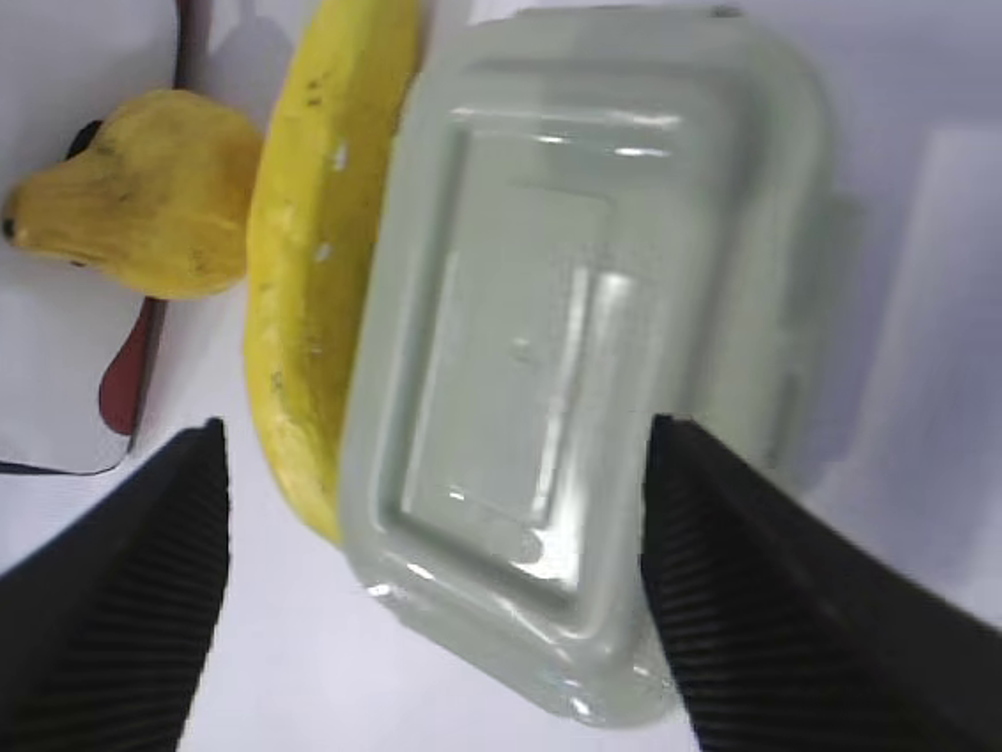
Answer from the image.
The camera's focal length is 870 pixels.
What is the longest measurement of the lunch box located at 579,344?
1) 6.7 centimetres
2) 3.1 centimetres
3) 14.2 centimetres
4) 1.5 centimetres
3)
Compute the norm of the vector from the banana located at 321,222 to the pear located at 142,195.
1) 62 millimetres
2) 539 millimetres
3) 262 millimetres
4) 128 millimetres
1)
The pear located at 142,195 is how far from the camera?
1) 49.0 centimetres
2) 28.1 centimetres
2)
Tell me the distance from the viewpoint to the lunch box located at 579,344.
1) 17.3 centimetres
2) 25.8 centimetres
1)
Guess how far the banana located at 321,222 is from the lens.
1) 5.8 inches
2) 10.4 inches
2)
